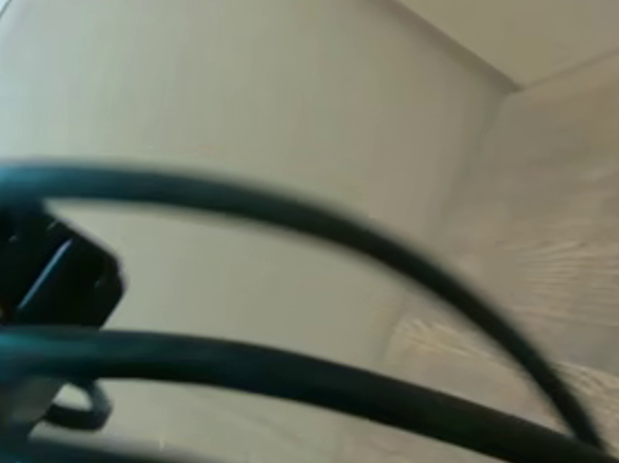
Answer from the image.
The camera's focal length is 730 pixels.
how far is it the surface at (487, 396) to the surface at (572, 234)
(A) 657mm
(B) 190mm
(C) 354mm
(B)
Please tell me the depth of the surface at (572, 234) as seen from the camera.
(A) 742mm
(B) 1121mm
(A)
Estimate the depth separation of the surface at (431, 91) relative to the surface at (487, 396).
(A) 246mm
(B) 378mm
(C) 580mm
(B)
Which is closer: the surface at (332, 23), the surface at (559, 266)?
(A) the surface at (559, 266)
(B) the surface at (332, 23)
(A)
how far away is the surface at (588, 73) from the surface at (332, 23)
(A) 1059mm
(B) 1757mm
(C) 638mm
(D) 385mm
(D)
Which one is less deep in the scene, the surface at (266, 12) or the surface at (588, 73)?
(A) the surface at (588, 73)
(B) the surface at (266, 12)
(A)
